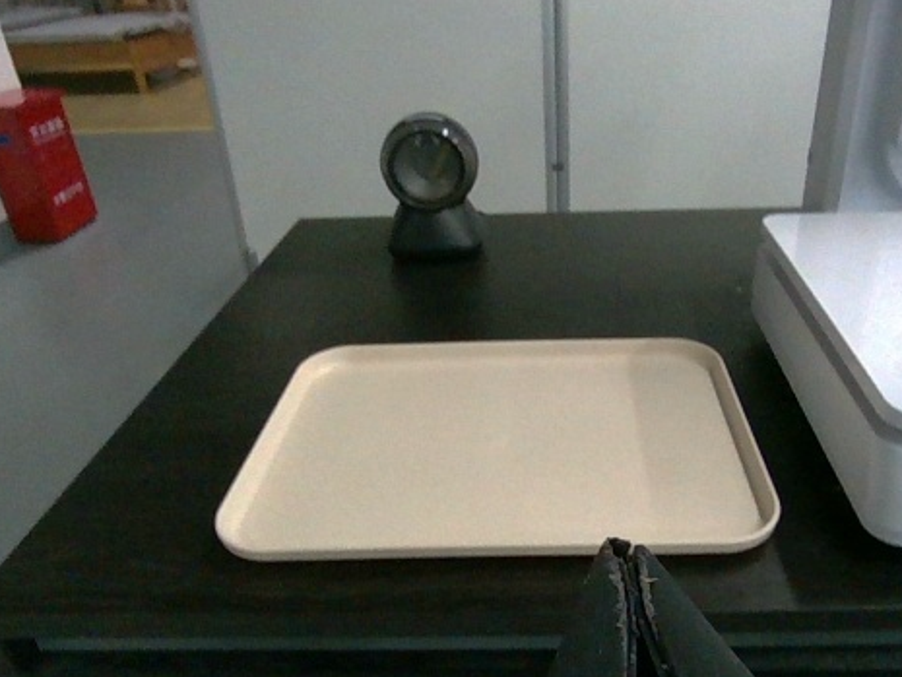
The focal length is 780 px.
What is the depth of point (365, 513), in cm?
43.7
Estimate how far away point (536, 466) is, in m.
0.468
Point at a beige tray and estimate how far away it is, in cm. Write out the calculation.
Position in the image: (565, 445)
Edges: (251, 453), (756, 444)
Size in the image = √((756 - 251)² + (453 - 444)²) = 505 px
Actual size ≈ 30.4 cm
Depth = focal length · actual size / size in the image = 780 · 30.4 / 505 = 47.0 cm
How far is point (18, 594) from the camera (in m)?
0.391
